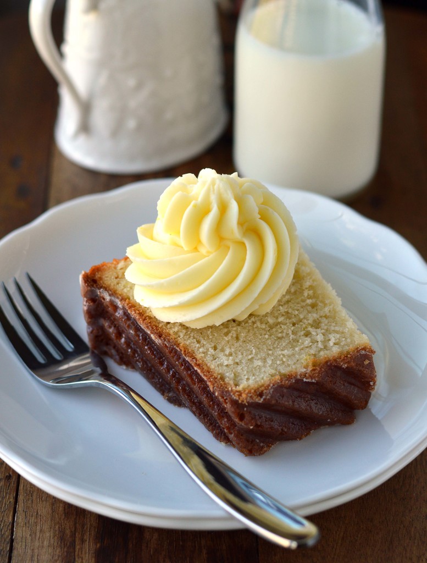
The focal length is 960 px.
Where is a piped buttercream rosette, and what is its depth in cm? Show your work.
Pixel: (214, 252)
Edge pixels: (134, 290), (289, 214)
Size in pixels = √((289 − 134)² + (290 − 214)²) = 173 px
Physical size ≈ 5.6 cm
Distance = focal length × physical size ÷ size in pixels = 960 × 5.6 ÷ 173 = 31.1 cm
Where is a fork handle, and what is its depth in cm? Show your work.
Pixel: (220, 476)
Edge pixels: (92, 359), (308, 545)
Size in pixels = √((308 − 92)² + (545 − 359)²) = 285 px
Physical size ≈ 8.1 cm
Distance = focal length × physical size ÷ size in pixels = 960 × 8.1 ÷ 285 = 27.3 cm
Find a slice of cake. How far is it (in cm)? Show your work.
Pixel: (244, 349)
Edge pixels: (112, 261), (364, 407)
Size in pixels = √((364 − 112)² + (407 − 261)²) = 291 px
Physical size ≈ 9.4 cm
Distance = focal length × physical size ÷ size in pixels = 960 × 9.4 ÷ 291 = 31.0 cm
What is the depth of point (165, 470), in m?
0.291
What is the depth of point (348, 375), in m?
0.301
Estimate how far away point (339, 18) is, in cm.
38.6
